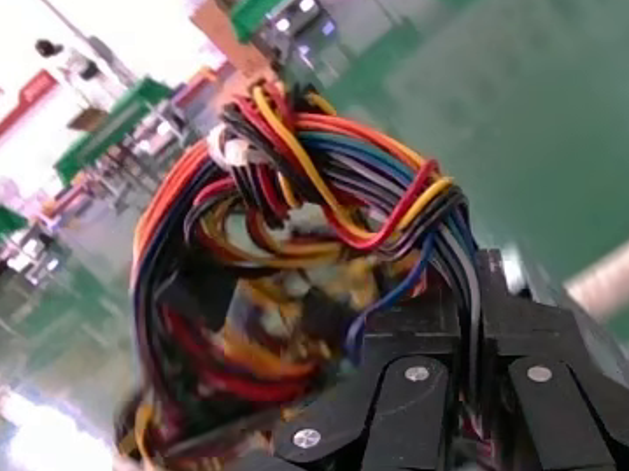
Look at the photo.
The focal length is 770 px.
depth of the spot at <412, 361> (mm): 122
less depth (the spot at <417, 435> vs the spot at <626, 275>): spot at <417, 435>
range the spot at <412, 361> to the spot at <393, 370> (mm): 4
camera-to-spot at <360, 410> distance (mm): 109
